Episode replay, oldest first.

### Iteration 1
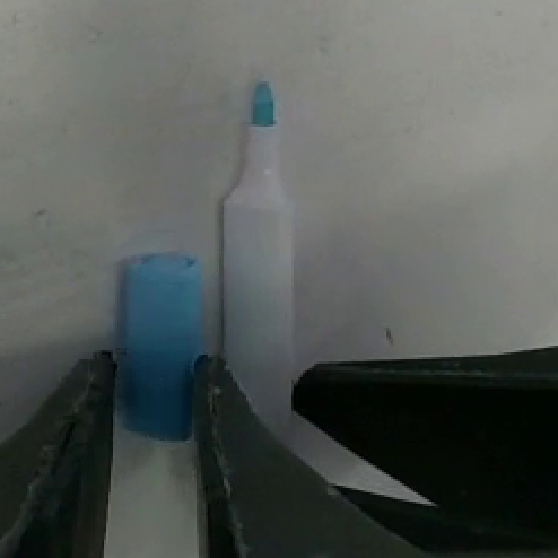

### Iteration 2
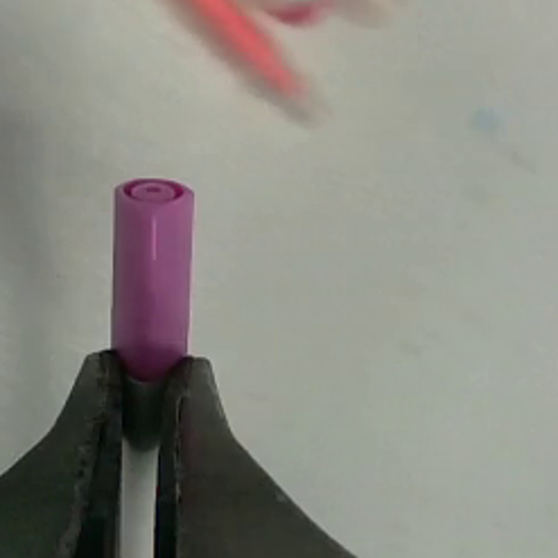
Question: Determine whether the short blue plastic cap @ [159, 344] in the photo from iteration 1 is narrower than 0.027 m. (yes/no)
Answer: yes

